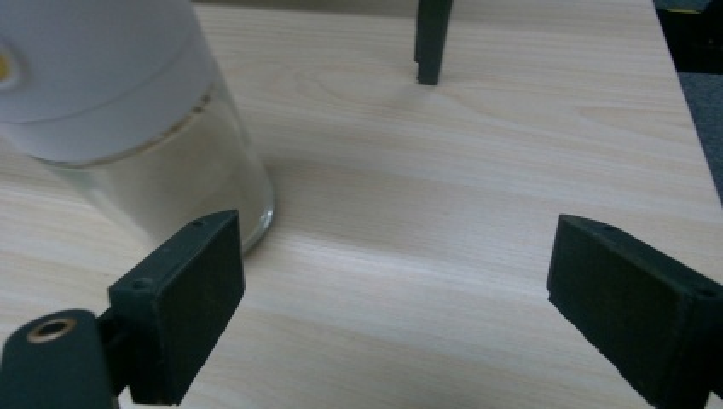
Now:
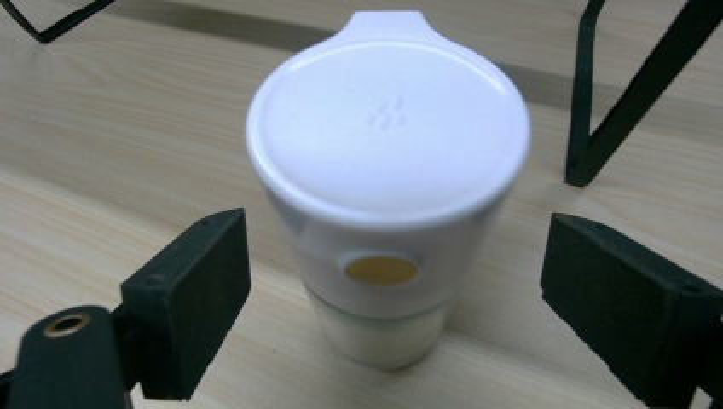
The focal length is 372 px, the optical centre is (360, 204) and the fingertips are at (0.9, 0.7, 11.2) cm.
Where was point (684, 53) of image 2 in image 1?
out of view
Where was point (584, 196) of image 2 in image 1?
[435, 92]
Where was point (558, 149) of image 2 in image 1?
[411, 53]
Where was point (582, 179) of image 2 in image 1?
[430, 78]
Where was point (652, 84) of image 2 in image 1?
out of view
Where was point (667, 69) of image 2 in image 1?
out of view
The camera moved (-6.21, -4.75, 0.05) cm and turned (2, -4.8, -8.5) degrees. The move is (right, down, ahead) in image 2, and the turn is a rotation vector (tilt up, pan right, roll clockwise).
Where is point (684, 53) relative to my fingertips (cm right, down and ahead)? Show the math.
Same point in image 1: out of view, so can't triangulate
Estimated depth ≈ 14.9 cm
Right of the camera = (x − centre x) × depth ÷ focal length = (684 − 360) × 14.9 ÷ 372 = 13.0 cm
Down from the camera = (y − centre y) × depth ÷ focal length = (53 − 204) × 14.9 ÷ 372 = -6.0 cm
Offset = (right, down, depth) − fingertips = (13.0, -6.0, 14.9) − (0.9, 0.7, 11.2) = (12.1, -6.7, 3.7) cm
Would the fingertips close on that exact spot? no
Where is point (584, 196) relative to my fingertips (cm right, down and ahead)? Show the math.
Same point in image 1: (435, 92)
Lens distortion: small
With the camera's turn undone = (435, 92) rotated by (-2, 4.8, 8.5) degrees = (482, 118)
Shift in x = 482 − 584 = -102 px
Pixels from centre = 482 − 360 = 122 px
Depth = (focal length × move right − pixels from centre × move ahead) ÷ shift = (372 × (-6.21) − 122 × 0.05) ÷ (-102) = (-2310.12 − 6.1) ÷ (-102) = -2316.22 ÷ (-102) = 22.7 cm
Right of the camera = (x − centre x) × depth ÷ focal length = (584 − 360) × 22.7 ÷ 372 = 13.7 cm
Down from the camera = (y − centre y) × depth ÷ focal length = (196 − 204) × 22.7 ÷ 372 = -0.5 cm
Offset = (right, down, depth) − fingertips = (13.7, -0.5, 22.7) − (0.9, 0.7, 11.2) = (12.8, -1.2, 11.5) cm
Would the fingertips close on that exact spot? no
